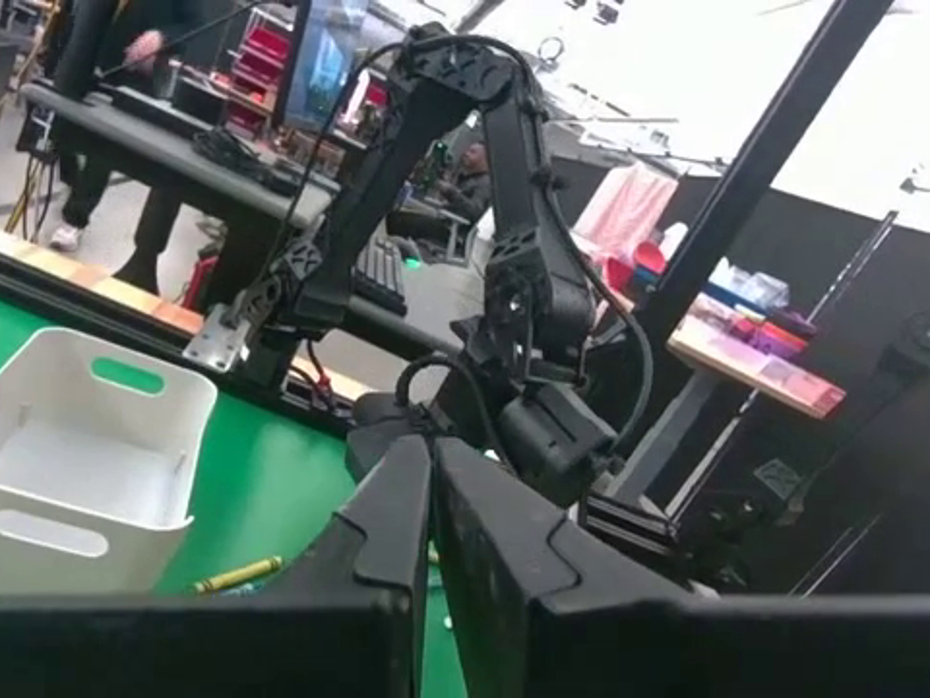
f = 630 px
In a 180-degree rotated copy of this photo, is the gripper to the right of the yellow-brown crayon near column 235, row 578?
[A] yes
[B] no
B
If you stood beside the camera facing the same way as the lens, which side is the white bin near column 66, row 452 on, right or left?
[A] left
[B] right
A
